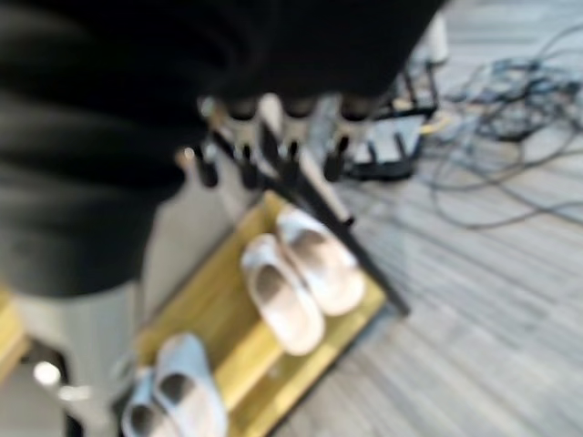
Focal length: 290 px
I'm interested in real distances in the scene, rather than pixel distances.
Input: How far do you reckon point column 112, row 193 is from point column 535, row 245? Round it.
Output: 88 cm.
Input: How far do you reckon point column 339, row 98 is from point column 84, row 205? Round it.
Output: 8 cm.
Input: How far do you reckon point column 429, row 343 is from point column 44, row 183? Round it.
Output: 77 cm.
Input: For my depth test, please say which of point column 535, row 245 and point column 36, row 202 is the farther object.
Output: Point column 535, row 245.
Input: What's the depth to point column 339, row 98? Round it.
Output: 9 cm.
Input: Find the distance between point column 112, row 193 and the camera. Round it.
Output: 6 cm.
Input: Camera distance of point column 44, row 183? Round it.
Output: 6 cm.
